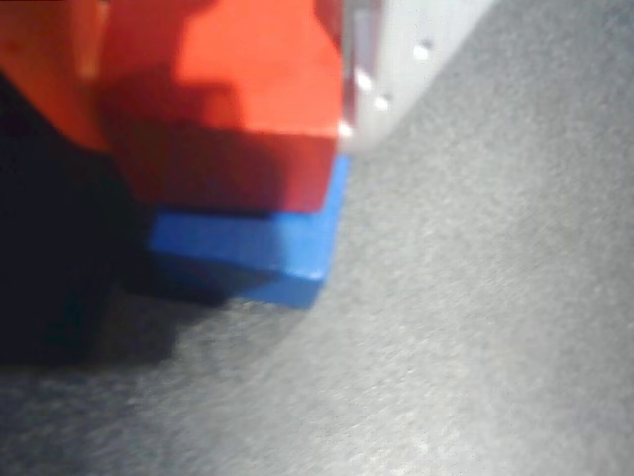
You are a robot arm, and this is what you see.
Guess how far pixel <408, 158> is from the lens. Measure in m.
0.124

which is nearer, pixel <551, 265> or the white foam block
white foam block not found

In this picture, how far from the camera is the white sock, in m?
can't see any white sock

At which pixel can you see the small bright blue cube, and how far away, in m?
<248, 253>, 0.095 metres

